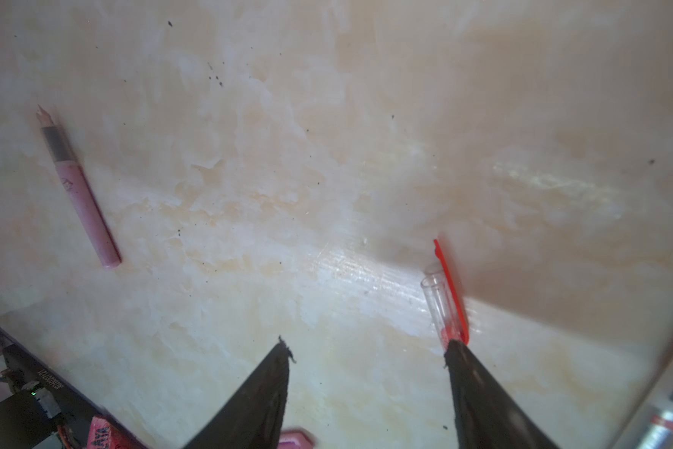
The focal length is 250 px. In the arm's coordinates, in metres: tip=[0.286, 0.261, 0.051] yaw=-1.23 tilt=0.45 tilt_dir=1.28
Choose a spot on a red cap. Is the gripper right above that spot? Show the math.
Red cap: pixel (446, 305)
Going straight down, the gripper lands at: (392, 300)
Gap right in the picture ≈ 0.026 m
Gap up in the picture ≈ 0.002 m
Picture right, in the arm's axes = (cos(yaw), sin(yaw)) = (cos(-1.23), sin(-1.23)) = (0.334, -0.942)
Picture up, in the arm's axes = (-sin(yaw), cos(yaw)) = (0.942, 0.334)
Move = gap right * picture right + gap up * picture up = 0.026 * (0.334, -0.942) + 0.002 * (0.942, 0.334) = (0.011, -0.024) m
Goal = tip + move = (0.286, 0.261) + (0.011, -0.024) = (0.297, 0.237) m
Distance to move = sqrt(0.011^2 + (-0.024)^2) = 0.026 m
Lined up (within 0.02 m)? 0.026 >= 0.02, so no
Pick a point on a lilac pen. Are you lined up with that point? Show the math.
Lilac pen: pixel (78, 191)
Going straight down, the gripper lands at: (392, 300)
Gap right in the picture ≈ -0.249 m
Gap up in the picture ≈ 0.042 m
Picture right, in the arm's axes = (cos(yaw), sin(yaw)) = (cos(-1.23), sin(-1.23)) = (0.334, -0.942)
Picture up, in the arm's axes = (-sin(yaw), cos(yaw)) = (0.942, 0.334)
Move = gap right * picture right + gap up * picture up = -0.249 * (0.334, -0.942) + 0.042 * (0.942, 0.334) = (-0.044, 0.249) m
Goal = tip + move = (0.286, 0.261) + (-0.044, 0.249) = (0.242, 0.510) m
Distance to move = sqrt((-0.044)^2 + 0.249^2) = 0.253 m
Lined up (within 0.02 m)? 0.253 >= 0.02, so no
